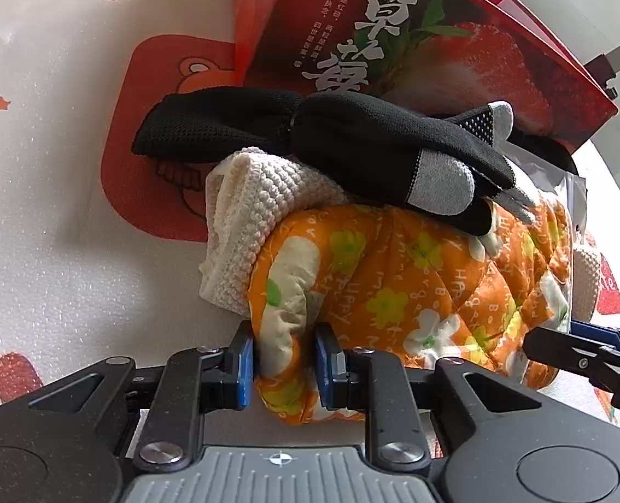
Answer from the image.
Operator: What is the depth value of the surface at <209, 274> in centimetres?
Robot: In this image, the depth of the surface at <209, 274> is roughly 15.1cm.
Operator: Give the 3D distance separating the surface at <99, 164> and the surface at <39, 165>. Give it in centimetres.
Robot: Between the surface at <99, 164> and the surface at <39, 165>, the distance is 3.2cm.
Operator: Who's closer to the camera, the surface at <39, 165> or the surface at <361, 40>?
Robot: The surface at <39, 165> and the surface at <361, 40> differ in depth, and the closer of them is the surface at <39, 165>.
Operator: Which of these two is further from the camera: the surface at <99, 164>, the surface at <3, 189>?
Robot: As for the surface at <99, 164> and the surface at <3, 189>, the farther away is the surface at <99, 164>.
